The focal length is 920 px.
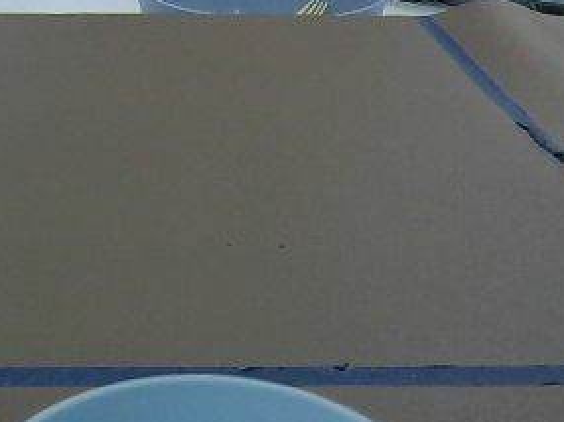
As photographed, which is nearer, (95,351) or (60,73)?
(95,351)

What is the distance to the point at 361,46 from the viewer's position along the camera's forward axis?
1.952ft

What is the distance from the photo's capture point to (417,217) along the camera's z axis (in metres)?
0.40

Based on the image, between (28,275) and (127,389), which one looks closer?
(127,389)

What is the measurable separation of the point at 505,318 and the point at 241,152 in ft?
0.52

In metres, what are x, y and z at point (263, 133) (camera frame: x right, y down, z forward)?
(-0.010, -0.039, 0.465)

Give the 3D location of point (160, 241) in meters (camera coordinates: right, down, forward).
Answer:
(-0.048, 0.012, 0.362)

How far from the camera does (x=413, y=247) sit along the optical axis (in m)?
0.37

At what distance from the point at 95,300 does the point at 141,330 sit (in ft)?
0.08

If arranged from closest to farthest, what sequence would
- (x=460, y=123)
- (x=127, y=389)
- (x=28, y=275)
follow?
(x=127, y=389)
(x=28, y=275)
(x=460, y=123)

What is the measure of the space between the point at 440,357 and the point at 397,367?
1.6 cm

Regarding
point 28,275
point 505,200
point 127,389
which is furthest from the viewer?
point 505,200

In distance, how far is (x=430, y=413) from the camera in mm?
284

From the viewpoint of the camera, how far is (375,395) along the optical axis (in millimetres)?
289

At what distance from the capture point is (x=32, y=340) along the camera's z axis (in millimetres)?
297

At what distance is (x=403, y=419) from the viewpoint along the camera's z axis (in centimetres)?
28.0

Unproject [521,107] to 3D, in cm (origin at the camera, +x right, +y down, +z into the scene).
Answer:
(12.6, -5.4, 51.8)

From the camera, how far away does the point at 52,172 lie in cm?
40.8

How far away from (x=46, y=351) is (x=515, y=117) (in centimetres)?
30.5

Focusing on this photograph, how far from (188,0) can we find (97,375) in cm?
54.1

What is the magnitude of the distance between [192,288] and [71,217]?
0.234ft

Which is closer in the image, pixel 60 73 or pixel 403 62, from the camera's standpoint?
pixel 60 73

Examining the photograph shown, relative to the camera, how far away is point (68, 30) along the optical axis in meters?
0.59
